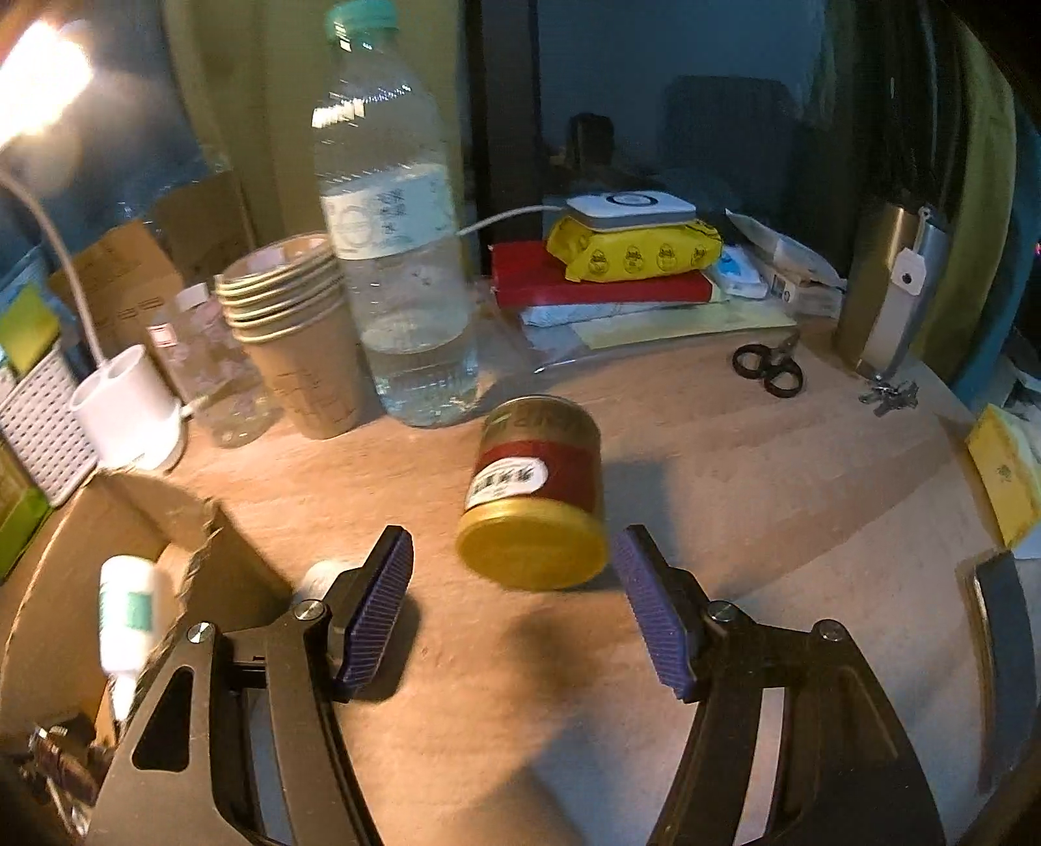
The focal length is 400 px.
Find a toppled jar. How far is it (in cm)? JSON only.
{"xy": [534, 495], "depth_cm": 12.6}
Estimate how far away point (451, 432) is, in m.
0.231
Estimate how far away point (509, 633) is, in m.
0.145
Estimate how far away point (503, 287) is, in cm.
29.1
